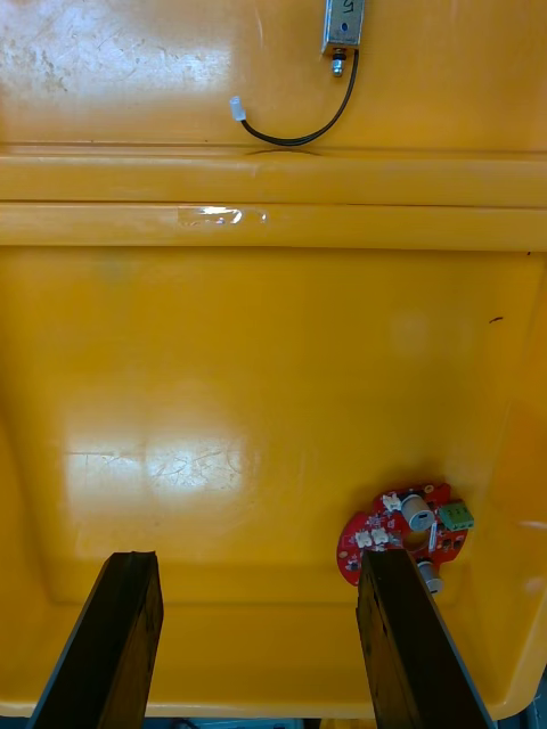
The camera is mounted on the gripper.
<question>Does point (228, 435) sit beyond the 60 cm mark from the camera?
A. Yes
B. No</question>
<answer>B.</answer>
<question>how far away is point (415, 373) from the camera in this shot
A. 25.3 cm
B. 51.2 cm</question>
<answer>A.</answer>
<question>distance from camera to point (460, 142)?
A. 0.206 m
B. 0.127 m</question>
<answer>A.</answer>
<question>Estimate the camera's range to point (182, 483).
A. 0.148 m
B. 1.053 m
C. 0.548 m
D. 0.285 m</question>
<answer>D.</answer>
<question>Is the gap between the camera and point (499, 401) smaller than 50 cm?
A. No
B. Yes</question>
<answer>B.</answer>
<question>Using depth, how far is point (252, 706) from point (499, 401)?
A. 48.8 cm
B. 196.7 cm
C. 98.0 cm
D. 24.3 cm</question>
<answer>D.</answer>
